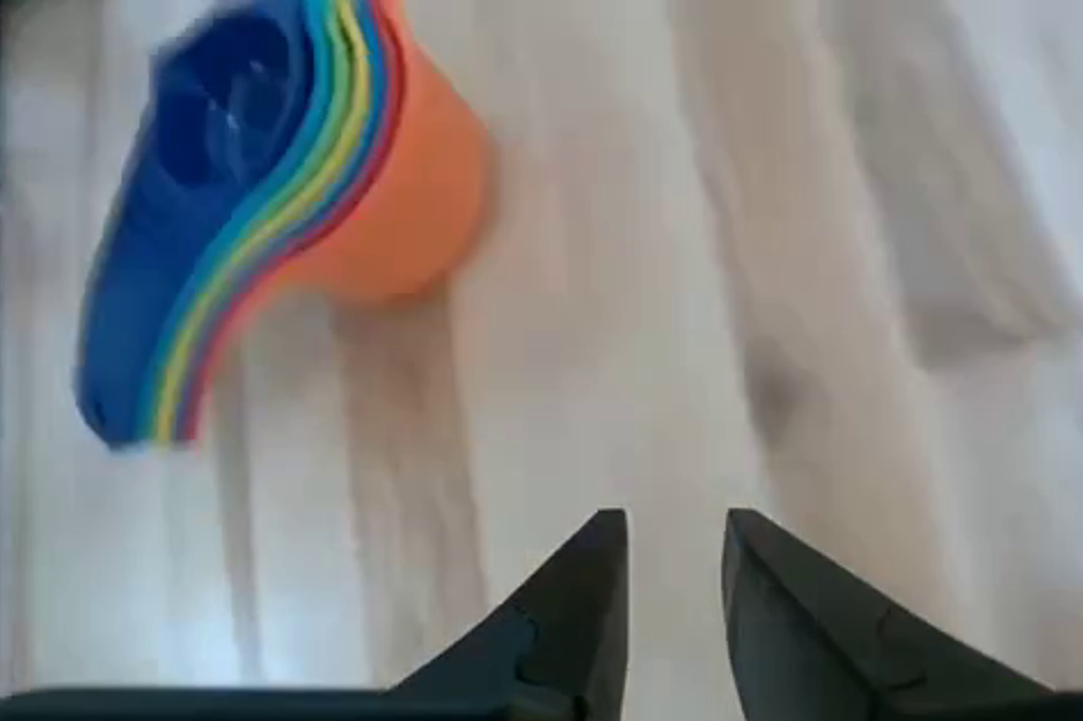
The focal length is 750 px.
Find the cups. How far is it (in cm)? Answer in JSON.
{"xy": [278, 195], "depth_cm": 18.9}
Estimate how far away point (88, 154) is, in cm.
32.6
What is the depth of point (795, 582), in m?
0.081
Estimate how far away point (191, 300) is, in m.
0.197
